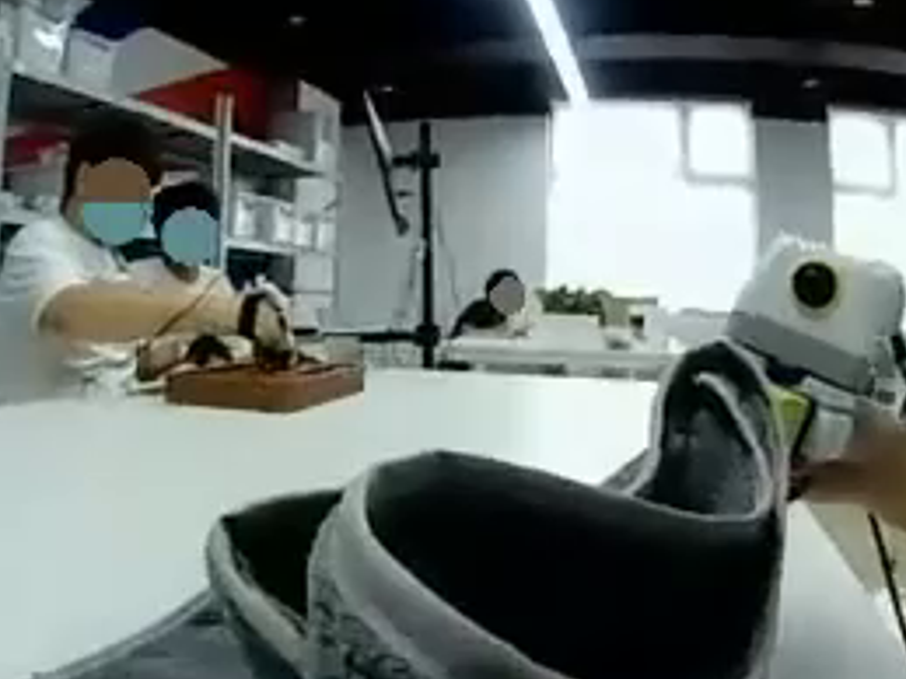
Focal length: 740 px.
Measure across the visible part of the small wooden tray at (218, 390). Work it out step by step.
Real size ≈ 35.7 cm
Opposite edges: (169, 388), (362, 388)
Apparent size = 362 − 169 = 193 px
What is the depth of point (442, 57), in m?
5.101
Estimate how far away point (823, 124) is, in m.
5.018
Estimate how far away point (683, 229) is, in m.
5.483
